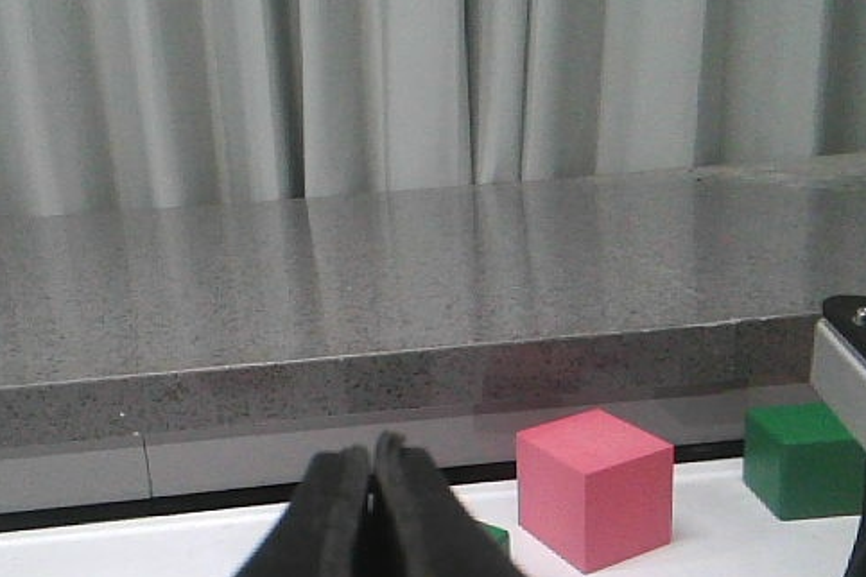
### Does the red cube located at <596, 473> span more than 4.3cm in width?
yep

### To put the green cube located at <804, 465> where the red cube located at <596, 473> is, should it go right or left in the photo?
left

